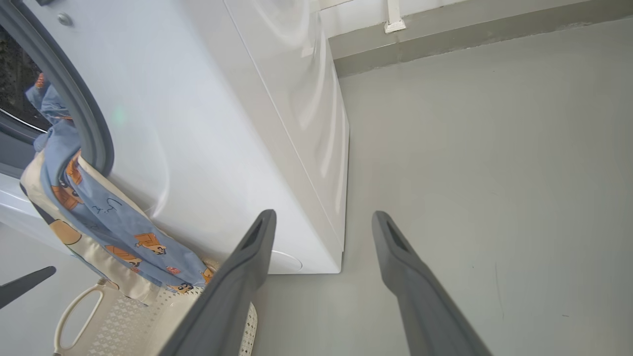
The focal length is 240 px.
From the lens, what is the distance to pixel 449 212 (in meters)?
0.427

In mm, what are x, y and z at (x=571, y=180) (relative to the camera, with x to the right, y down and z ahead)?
(424, 1, 391)

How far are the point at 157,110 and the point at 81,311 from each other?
418 mm

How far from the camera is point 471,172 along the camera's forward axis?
1.527 ft

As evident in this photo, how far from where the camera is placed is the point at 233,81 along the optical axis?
0.559 feet

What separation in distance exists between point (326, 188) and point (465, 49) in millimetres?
744

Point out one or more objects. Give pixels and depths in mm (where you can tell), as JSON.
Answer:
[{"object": "darker grey skirting", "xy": [470, 42], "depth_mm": 749}, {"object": "pale wall", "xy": [356, 12]}, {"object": "small white fitting", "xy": [394, 20], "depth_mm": 826}]

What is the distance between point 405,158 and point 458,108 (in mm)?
211

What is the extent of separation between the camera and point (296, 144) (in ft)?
0.878

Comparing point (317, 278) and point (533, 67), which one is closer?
point (317, 278)

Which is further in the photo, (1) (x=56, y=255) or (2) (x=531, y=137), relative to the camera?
(1) (x=56, y=255)

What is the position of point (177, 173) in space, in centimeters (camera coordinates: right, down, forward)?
(-13.7, -0.6, 24.0)

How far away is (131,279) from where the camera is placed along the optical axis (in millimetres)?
387

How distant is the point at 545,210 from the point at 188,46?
0.511 metres

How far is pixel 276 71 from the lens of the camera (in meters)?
0.237

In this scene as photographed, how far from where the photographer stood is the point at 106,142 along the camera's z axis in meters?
0.246

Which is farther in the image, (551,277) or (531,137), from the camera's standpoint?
(531,137)

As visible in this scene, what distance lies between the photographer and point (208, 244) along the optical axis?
364 millimetres
